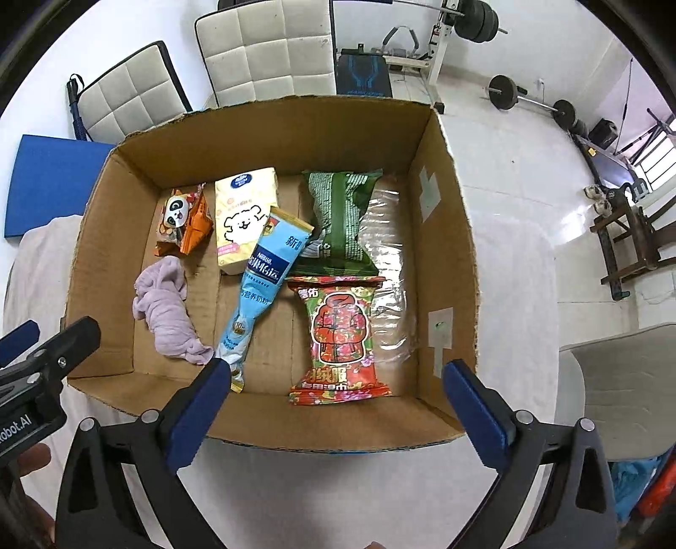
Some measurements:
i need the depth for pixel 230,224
The range from the camera to pixel 230,224 is 0.21 metres.
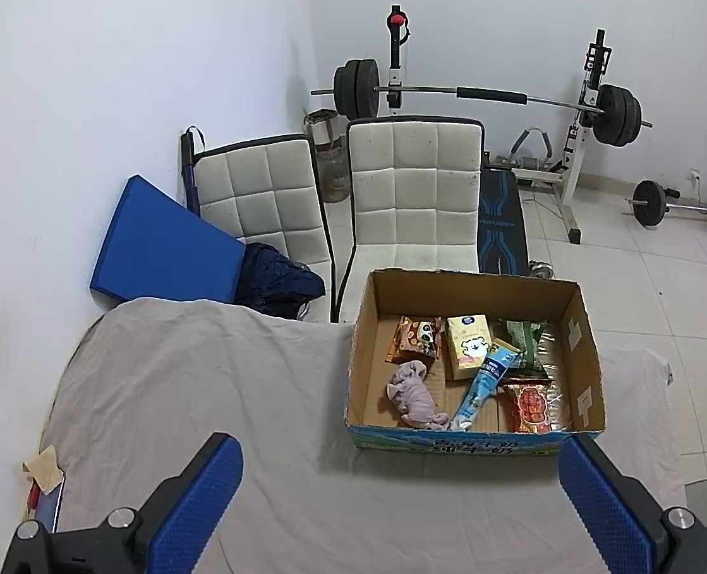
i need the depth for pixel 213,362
The range from the camera to pixel 213,362 is 0.64 metres.
